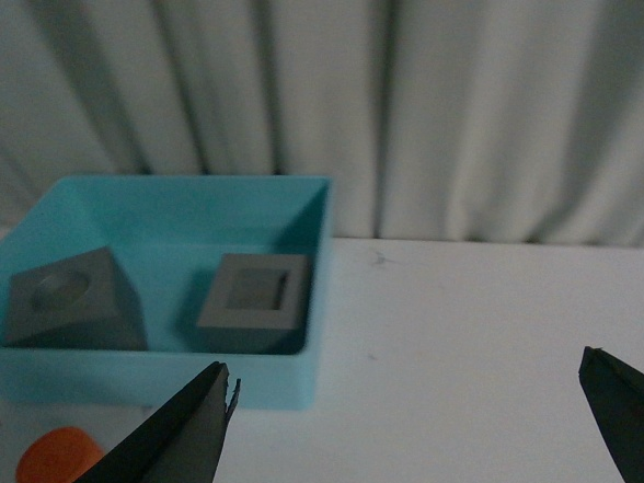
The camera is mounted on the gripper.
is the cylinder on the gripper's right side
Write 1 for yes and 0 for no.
0
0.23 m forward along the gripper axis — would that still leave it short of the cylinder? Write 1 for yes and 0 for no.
0
